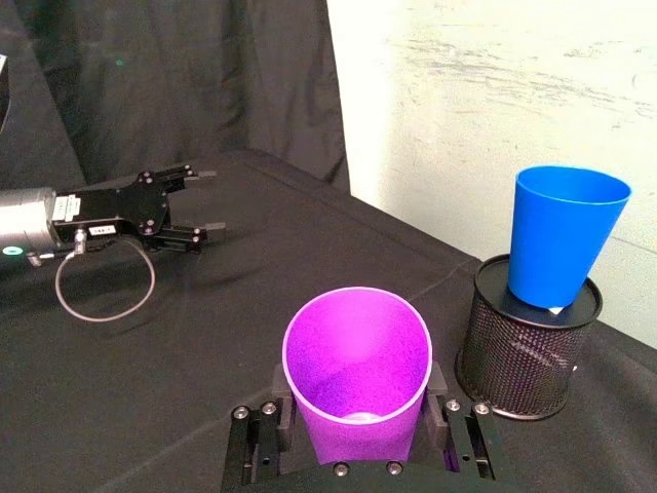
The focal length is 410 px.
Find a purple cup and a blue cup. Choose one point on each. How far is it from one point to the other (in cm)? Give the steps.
Purple cup: pixel (356, 344), depth ≈ 17.5 cm
Blue cup: pixel (569, 207), depth ≈ 22.7 cm
Difference in the image plane ≈ 14.0 cm
Depth difference = 22.7 - 17.5 = 5.2 cm
Total distance = √(difference in the image plane² + depth difference²) = √(14.0² + 5.2²) = 14.9 cm
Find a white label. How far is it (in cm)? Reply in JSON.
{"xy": [97, 230], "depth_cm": 37.2}
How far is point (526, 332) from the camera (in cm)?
26.6
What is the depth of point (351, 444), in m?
0.139
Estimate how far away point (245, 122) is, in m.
0.874
